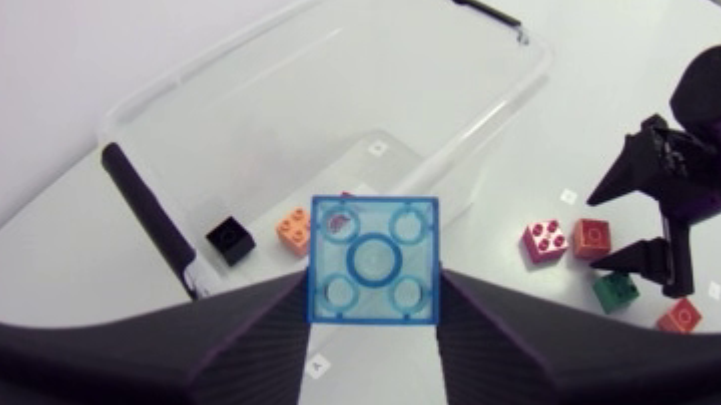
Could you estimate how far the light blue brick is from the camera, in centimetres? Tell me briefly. 10.6cm.
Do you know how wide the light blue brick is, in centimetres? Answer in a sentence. I'd estimate 3.1cm.
